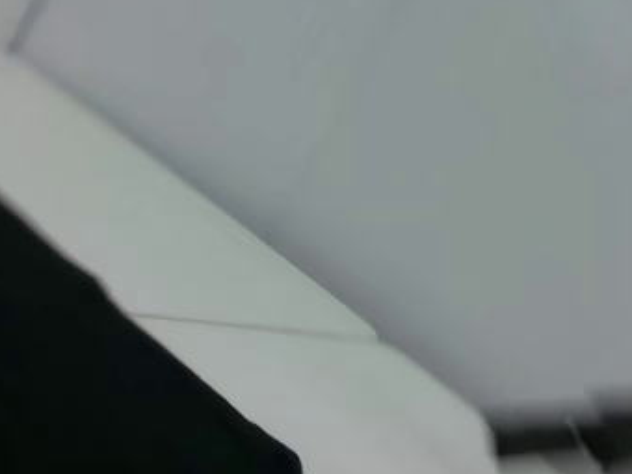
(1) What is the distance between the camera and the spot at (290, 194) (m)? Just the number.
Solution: 1.064
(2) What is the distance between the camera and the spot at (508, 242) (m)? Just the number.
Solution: 0.975
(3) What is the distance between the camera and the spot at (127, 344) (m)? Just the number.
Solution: 0.607
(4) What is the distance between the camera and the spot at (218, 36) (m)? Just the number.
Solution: 1.106
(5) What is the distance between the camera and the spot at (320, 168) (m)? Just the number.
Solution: 1.052
